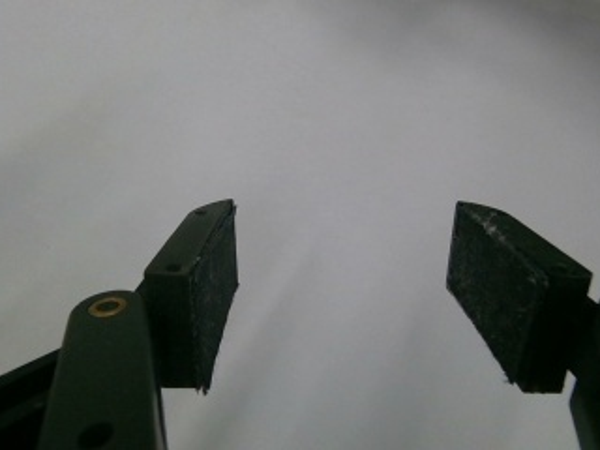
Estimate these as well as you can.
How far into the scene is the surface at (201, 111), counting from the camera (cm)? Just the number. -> 21
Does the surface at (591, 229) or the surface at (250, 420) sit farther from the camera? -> surface at (591, 229)
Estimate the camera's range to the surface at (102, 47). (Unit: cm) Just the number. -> 21
